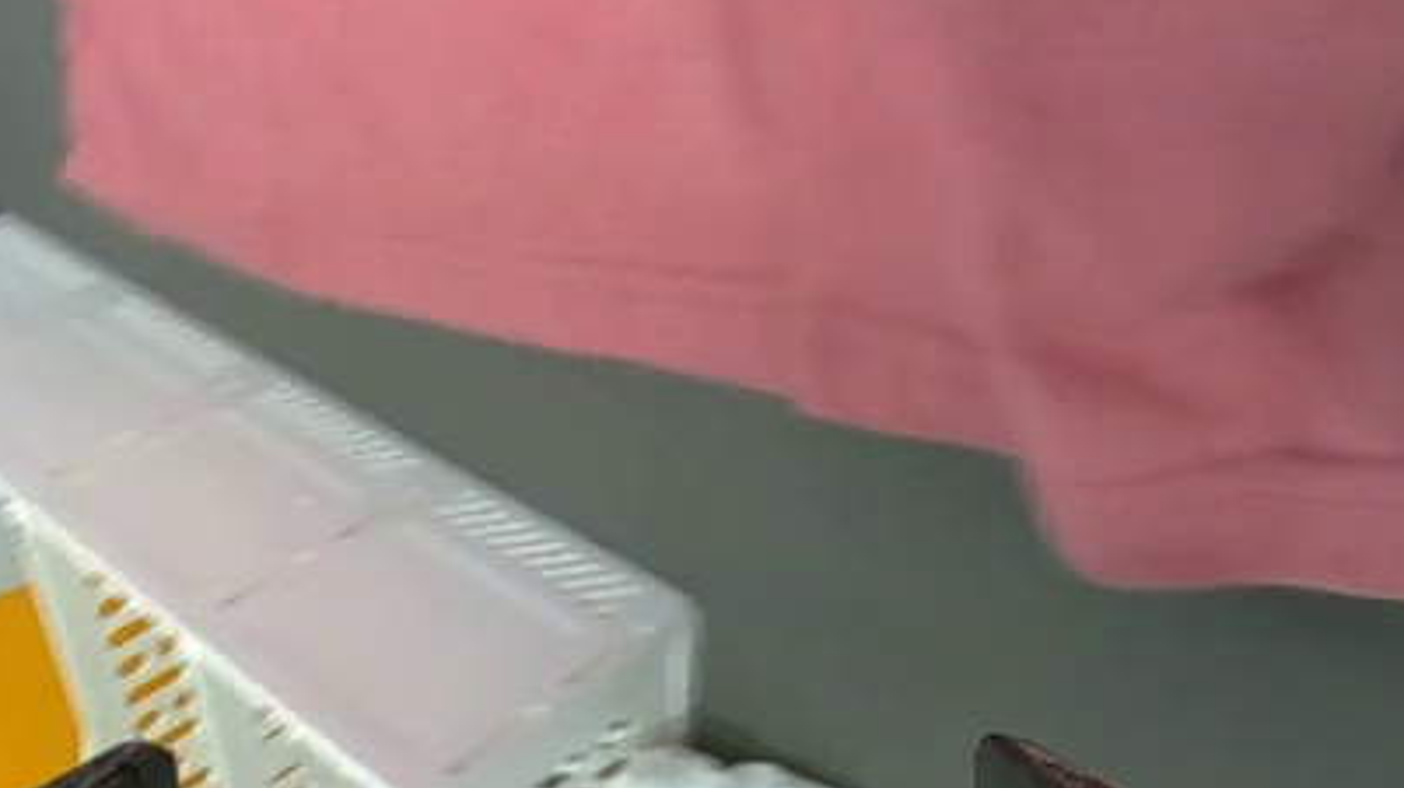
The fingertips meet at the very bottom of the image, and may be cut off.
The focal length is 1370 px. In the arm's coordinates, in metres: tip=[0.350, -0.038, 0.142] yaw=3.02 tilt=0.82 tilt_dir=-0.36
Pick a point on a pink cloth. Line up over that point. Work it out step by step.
Pink cloth: at (1020, 106)
Going straight down, the gripper lands at: (1054, 431)
Gap right in the image ≈ -0.016 m
Gap up in the image ≈ 0.043 m
Image right, in the arm's axes = (cos(yaw), sin(yaw)) = (cos(3.02), sin(3.02)) = (-0.993, 0.121)
Image up, in the arm's axes = (-sin(yaw), cos(yaw)) = (-0.121, -0.993)
Move = gap right * image right + gap up * image up = -0.016 * (-0.993, 0.121) + 0.043 * (-0.121, -0.993) = (0.011, -0.045) m
New position = tip + move = (0.350, -0.038) + (0.011, -0.045) = (0.361, -0.083) m
Length of the move = sqrt(0.011^2 + (-0.045)^2) = 0.046 m
Already lined up (within 0.02 m)? 0.046 >= 0.02, so no
